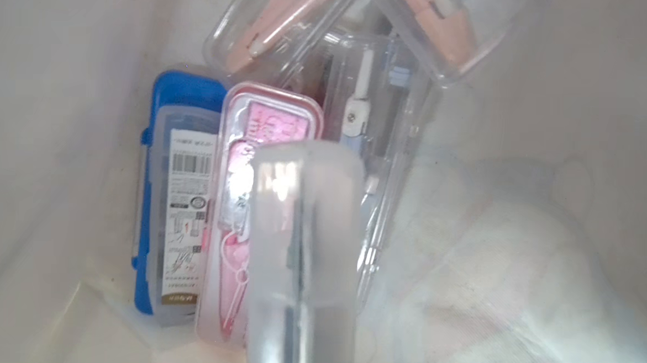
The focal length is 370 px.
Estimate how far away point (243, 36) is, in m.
0.184
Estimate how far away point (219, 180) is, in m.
0.189
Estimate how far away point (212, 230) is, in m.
0.202
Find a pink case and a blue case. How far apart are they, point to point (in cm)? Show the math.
Pink case: at (267, 115), depth ~ 17.1 cm
Blue case: at (179, 87), depth ~ 18.6 cm
Difference in the image plane ~ 4.8 cm
Depth difference = 18.6 - 17.1 = 1.5 cm
Straight-line distance = sqrt(difference in the image plane**2 + depth difference**2) = sqrt(4.8**2 + 1.5**2) = 5.0 cm
